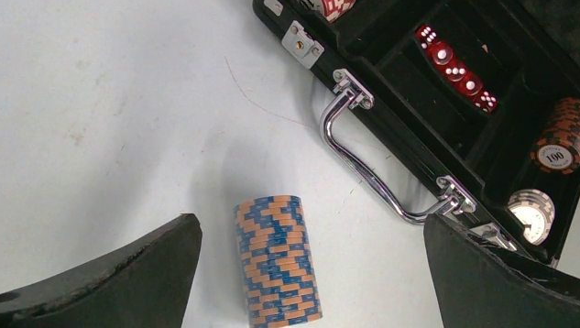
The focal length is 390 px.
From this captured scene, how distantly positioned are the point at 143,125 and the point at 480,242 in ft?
0.65

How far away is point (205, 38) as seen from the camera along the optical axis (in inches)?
10.82

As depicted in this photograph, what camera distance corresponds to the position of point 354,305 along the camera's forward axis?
0.811 ft

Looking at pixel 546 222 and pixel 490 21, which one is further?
pixel 490 21

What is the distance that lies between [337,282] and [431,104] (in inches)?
6.67

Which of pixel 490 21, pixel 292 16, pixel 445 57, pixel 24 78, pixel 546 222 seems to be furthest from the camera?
pixel 490 21

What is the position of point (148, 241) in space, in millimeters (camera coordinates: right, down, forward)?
(-39, 22, 112)

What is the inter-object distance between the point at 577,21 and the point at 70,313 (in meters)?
0.46

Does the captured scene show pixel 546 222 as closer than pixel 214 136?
No

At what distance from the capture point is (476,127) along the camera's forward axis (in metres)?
0.32

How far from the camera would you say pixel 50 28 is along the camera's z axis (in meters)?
0.24

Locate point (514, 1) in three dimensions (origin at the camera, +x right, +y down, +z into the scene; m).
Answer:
(0.214, -0.155, 0.364)

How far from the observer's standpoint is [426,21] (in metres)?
0.33

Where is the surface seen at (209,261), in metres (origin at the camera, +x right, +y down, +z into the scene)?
(-0.045, 0.056, 0.225)

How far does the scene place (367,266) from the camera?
0.26 meters

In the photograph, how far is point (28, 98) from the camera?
222mm

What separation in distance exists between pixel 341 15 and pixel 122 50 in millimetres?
152

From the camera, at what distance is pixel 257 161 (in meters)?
0.26

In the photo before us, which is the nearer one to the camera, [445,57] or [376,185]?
[376,185]

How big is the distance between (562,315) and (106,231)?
20.7 centimetres

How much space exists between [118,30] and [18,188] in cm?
11.1

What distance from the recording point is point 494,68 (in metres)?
0.37

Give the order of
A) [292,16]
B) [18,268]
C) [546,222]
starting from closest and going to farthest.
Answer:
1. [18,268]
2. [292,16]
3. [546,222]
